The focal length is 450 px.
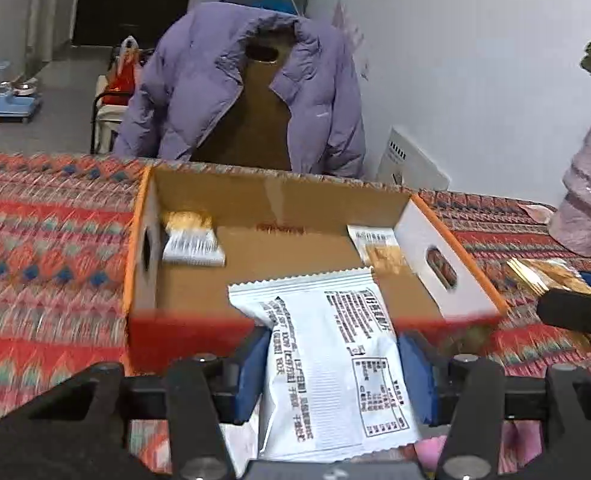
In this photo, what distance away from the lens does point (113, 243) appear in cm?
45.1

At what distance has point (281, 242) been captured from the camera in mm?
523

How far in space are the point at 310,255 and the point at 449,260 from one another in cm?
15.6

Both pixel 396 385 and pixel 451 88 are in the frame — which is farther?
pixel 451 88

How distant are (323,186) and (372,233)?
9.1 cm

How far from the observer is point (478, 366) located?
98 millimetres

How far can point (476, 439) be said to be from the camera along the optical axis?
6.6 centimetres

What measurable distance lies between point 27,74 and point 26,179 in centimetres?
311.9

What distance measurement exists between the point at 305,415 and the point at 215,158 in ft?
3.934

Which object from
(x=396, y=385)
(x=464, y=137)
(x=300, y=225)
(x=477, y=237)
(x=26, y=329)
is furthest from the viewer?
(x=464, y=137)

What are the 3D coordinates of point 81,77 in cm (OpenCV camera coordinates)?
(-173.4, -126.2, 313.6)

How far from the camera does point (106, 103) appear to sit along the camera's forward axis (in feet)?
4.608

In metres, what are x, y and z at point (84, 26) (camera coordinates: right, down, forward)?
(-2.225, -2.160, 3.905)

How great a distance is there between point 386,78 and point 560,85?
2.941 feet

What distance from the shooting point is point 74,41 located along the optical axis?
3960mm

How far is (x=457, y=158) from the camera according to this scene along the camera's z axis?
1.262m

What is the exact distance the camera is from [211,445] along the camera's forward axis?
6.9 cm

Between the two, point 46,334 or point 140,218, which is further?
point 140,218

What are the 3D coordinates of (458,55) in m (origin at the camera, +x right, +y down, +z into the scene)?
(0.500, -0.580, 1.260)

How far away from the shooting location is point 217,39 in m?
1.099

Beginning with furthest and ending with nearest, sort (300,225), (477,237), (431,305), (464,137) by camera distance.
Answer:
(464,137) → (477,237) → (300,225) → (431,305)

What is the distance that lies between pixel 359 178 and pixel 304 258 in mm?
928

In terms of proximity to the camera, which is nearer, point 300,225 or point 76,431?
point 76,431
